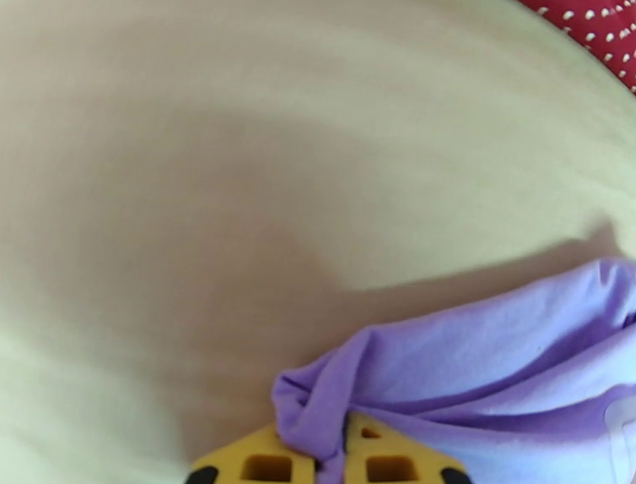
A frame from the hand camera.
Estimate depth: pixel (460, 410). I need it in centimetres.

9.1

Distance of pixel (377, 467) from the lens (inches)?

2.6

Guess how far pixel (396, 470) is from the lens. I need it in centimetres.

6.8

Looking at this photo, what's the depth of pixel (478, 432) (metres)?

0.089

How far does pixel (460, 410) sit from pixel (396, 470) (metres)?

0.034

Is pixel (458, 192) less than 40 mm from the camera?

no

